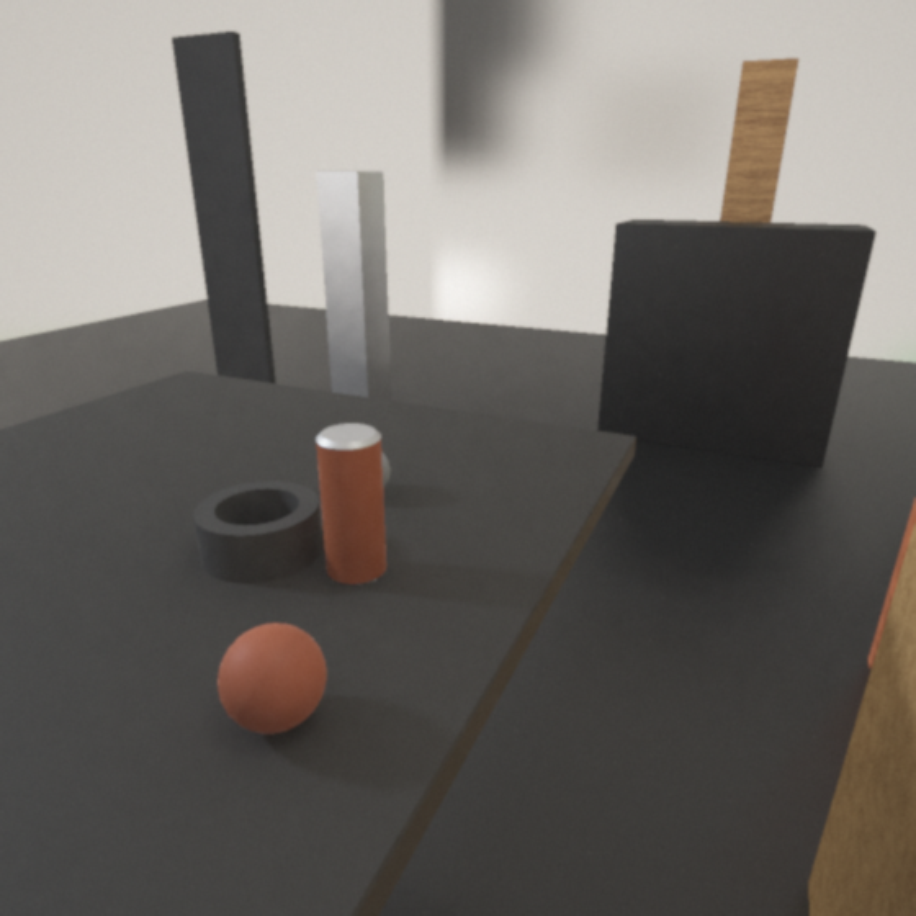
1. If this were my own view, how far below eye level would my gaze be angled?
about 22 degrees
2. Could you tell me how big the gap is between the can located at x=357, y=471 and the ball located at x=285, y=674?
about 0.120 metres
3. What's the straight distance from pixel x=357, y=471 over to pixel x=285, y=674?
about 0.185 metres
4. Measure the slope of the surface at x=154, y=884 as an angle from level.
about 0 degrees
